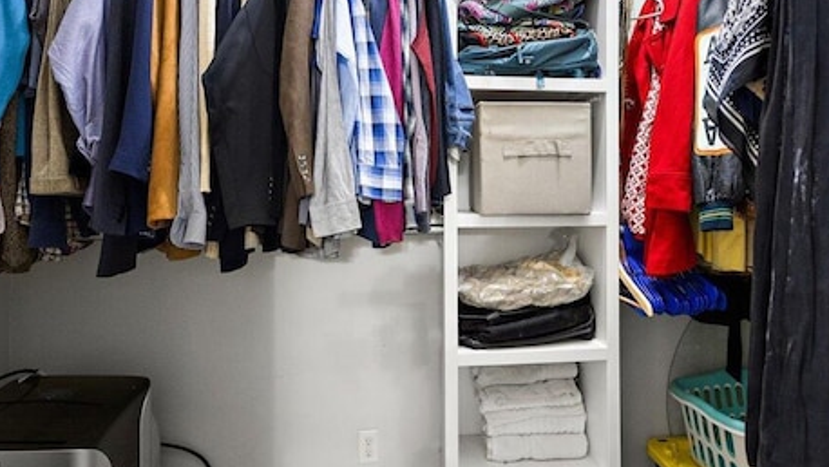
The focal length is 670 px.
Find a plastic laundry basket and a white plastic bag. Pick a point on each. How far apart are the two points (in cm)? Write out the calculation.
Plastic laundry basket: at (719, 431), depth ≈ 177.0 cm
White plastic bag: at (527, 281), depth ≈ 183.8 cm
Gap across the image ≈ 62.9 cm
Depth gap = 183.8 − 177.0 = 6.8 cm
Total distance = √(gap across the image² + depth gap²) = √(62.9² + 6.8²) = 63.3 cm
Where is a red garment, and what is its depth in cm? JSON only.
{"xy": [668, 122], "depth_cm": 166.3}
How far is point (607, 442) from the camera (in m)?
1.799
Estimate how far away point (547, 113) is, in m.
1.780
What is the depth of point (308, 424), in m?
2.047
